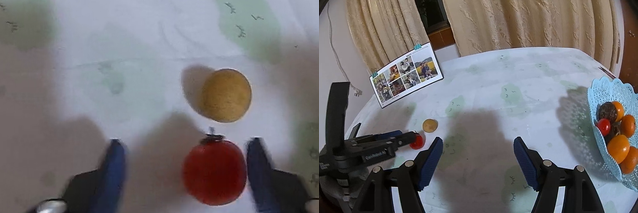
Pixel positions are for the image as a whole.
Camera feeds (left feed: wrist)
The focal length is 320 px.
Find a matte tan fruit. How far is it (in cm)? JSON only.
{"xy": [226, 95], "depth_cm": 15.1}
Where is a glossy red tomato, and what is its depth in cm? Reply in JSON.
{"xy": [215, 173], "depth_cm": 12.6}
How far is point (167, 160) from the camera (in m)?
0.147
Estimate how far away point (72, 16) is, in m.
0.193
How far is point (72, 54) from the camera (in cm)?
17.5
